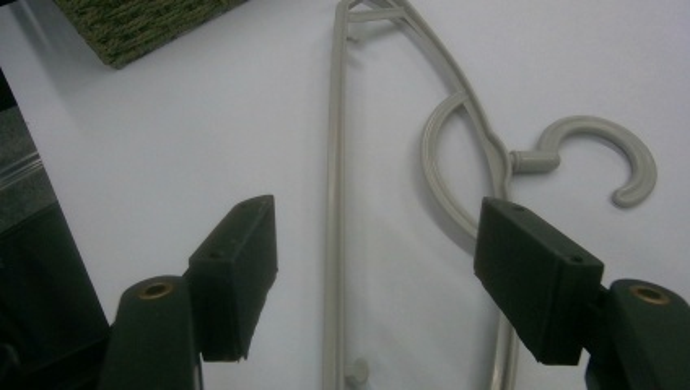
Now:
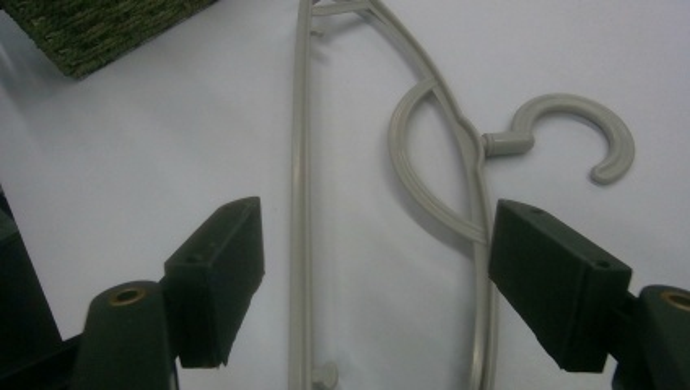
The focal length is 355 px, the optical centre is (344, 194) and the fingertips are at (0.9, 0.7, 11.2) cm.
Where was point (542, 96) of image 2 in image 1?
[569, 117]
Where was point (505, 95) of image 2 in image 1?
[533, 113]
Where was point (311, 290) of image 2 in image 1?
[343, 292]
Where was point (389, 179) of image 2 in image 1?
[419, 189]
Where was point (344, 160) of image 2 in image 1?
[376, 167]
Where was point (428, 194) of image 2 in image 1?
[456, 205]
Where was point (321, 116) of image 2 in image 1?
[354, 122]
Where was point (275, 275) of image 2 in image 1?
[309, 276]
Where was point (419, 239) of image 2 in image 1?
[446, 249]
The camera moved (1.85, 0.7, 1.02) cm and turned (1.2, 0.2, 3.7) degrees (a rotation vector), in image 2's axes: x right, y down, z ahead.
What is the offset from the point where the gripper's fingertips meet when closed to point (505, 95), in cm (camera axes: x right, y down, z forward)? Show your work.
Match in image 1: (533, 113)
Lens distortion: small
Without the rotation = (533, 113) rotated by (-1.2, -0.2, -3.7) degrees = (525, 109)
Parallax in x = 525 - 505 = 20 px
Pixels from centre = 525 - 344 = 181 px
Depth = (focal length * move right - pixels from centre * move ahead) / parallax = (355 * 1.85 - 181 * 1.02) / 20 = (656.75 - 184.62) / 20 = 472.13 / 20 = 23.6 cm
Right of the camera ~ 10.8 cm
Down from the camera ~ -6.7 cm
Offset = (right, down, depth) - fingertips = (10.8, -6.7, 23.6) - (0.9, 0.7, 11.2) = (9.9, -7.4, 12.4) cm
Between the fingers? no
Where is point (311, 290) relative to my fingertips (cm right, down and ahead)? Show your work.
Match in image 1: (343, 292)
Lens distortion: small
Without the rotation = (343, 292) rotated by (-1.2, -0.2, -3.7) degrees = (348, 300)
Parallax in x = 348 - 311 = 37 px
Pixels from centre = 348 - 344 = 4 px
Depth = (focal length * move right - pixels from centre * move ahead) / parallax = (355 * 1.85 - 4 * 1.02) / 37 = (656.75 - 4.08) / 37 = 652.67 / 37 = 17.6 cm
Right of the camera = (x - centre x) * depth / focal length = (311 - 344) * 17.6 / 355 = -1.6 cm
Down from the camera = (y - centre y) * depth / focal length = (290 - 194) * 17.6 / 355 = 4.8 cm
Offset = (right, down, depth) - fingertips = (-1.6, 4.8, 17.6) - (0.9, 0.7, 11.2) = (-2.5, 4.1, 6.4) cm
Between the fingers? no
